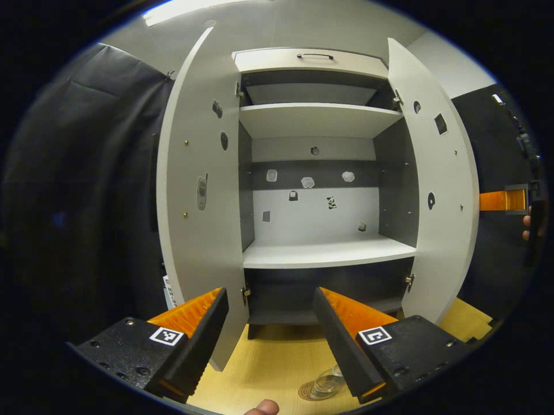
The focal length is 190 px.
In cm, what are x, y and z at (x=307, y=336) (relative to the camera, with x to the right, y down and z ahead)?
(10.2, 46.5, 44.7)

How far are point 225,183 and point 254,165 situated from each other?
371 mm

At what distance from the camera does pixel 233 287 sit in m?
0.330

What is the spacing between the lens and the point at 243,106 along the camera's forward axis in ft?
1.515

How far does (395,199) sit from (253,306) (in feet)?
1.971

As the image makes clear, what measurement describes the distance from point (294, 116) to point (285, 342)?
30.63 inches

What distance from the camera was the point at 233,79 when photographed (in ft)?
1.137

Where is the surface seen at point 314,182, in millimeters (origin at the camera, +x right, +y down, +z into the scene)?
(139, -106, 670)

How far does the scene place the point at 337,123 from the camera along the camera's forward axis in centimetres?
52.0

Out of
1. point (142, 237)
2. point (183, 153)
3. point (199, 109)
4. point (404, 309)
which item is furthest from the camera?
point (142, 237)

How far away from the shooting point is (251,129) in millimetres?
578

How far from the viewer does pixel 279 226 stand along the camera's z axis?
26.77 inches

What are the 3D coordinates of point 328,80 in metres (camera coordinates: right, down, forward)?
(0.175, -0.479, 0.460)

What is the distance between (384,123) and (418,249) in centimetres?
45.0

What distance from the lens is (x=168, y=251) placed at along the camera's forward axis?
162 mm

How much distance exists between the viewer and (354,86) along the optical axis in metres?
0.477

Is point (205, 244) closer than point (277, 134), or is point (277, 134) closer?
point (205, 244)

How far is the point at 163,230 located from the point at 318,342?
0.563 meters

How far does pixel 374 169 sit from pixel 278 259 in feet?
1.814

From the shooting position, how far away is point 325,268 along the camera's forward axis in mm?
659

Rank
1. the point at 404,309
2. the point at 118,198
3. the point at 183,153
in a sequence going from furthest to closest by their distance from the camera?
the point at 118,198 → the point at 404,309 → the point at 183,153

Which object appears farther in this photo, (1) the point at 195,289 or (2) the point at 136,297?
(2) the point at 136,297

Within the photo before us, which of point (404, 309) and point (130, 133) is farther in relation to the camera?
point (130, 133)
